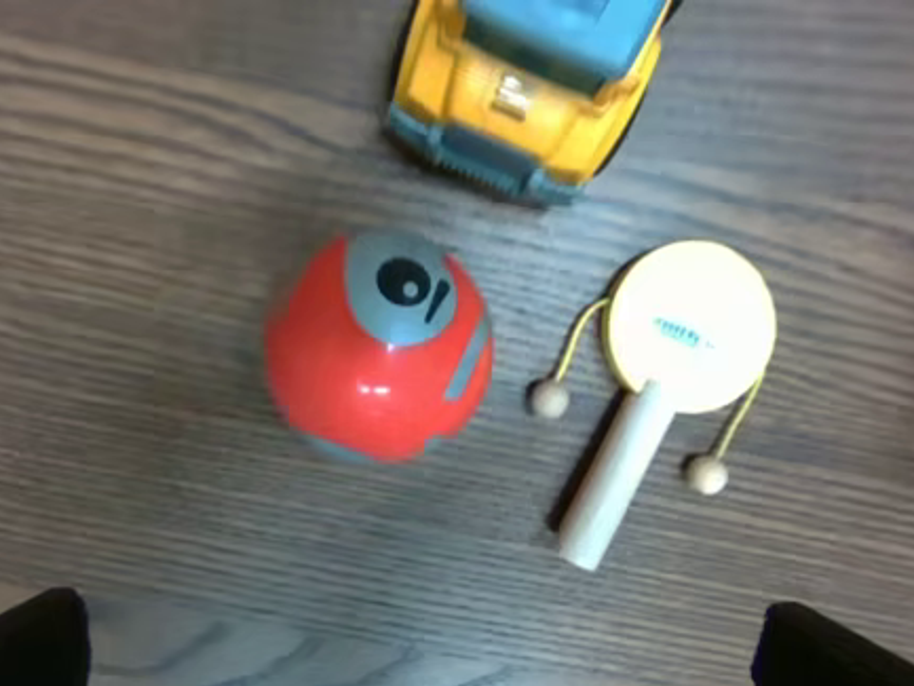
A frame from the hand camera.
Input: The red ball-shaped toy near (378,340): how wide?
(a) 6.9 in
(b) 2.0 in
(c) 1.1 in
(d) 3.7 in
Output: b
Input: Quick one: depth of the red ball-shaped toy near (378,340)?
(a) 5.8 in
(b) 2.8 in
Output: a
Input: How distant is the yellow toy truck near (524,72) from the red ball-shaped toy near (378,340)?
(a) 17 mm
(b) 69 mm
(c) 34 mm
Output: b
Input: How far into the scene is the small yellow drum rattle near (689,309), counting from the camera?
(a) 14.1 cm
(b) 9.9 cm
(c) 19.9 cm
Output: c
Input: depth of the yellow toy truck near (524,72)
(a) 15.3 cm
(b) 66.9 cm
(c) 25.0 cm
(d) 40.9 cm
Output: a
